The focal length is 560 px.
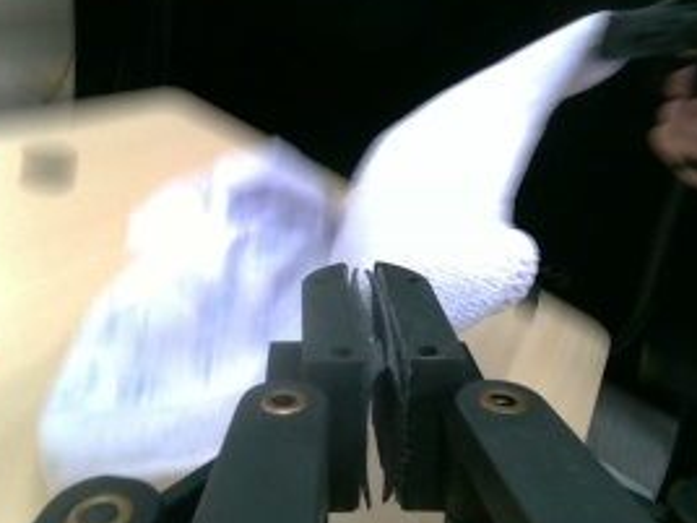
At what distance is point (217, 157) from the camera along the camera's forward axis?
0.613m

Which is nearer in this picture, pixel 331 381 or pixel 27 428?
pixel 331 381

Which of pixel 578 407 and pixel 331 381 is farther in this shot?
pixel 578 407

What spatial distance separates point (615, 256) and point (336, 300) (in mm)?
899

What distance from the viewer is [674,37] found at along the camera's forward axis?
32.9 centimetres

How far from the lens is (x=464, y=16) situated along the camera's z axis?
0.994 m

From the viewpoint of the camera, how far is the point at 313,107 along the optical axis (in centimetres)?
122.7

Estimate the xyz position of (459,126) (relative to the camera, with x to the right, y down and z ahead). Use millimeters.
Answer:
(42, -52, 223)

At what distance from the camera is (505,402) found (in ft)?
0.237

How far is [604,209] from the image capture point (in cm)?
88.7

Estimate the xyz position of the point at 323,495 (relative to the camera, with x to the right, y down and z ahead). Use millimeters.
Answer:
(-3, 24, 57)

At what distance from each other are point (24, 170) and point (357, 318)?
19.10 inches

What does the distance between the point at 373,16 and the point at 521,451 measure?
3.743 ft

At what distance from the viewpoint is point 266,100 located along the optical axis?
1299mm

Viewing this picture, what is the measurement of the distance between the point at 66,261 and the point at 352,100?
863mm

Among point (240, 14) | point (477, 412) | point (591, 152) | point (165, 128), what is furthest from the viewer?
point (240, 14)

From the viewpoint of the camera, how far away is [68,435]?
10.48 inches
